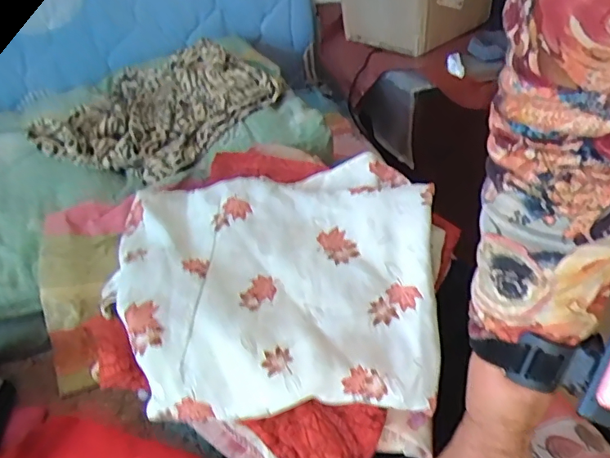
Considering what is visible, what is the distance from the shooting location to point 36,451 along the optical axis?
0.520m

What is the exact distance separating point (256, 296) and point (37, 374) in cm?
37.3

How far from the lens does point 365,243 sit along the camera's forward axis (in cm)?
48.6

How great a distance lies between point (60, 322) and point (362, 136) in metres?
0.619

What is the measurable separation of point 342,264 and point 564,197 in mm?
207

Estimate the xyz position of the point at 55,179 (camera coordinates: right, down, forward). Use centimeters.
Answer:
(-34.7, -6.9, 72.1)

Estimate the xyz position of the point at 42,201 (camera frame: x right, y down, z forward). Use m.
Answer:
(-0.350, -0.037, 0.692)

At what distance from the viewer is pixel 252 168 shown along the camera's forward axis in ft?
1.988

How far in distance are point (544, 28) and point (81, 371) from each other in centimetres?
59.8

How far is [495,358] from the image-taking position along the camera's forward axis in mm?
349

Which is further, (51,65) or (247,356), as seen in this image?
(51,65)

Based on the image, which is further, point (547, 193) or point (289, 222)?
point (289, 222)

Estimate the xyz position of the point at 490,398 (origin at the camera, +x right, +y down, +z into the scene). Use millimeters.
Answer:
(124, 113, 347)

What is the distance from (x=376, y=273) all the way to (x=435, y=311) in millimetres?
62

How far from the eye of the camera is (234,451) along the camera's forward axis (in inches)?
16.32

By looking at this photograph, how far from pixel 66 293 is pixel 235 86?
39.0cm

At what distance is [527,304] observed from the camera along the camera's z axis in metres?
0.330

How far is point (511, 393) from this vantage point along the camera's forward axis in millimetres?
346

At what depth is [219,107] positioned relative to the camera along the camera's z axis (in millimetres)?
781

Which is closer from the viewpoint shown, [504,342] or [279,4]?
[504,342]

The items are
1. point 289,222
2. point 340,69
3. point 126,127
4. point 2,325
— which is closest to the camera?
point 289,222

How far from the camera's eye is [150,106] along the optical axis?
0.810m

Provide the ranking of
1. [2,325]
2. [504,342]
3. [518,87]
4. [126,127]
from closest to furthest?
[518,87] → [504,342] → [2,325] → [126,127]
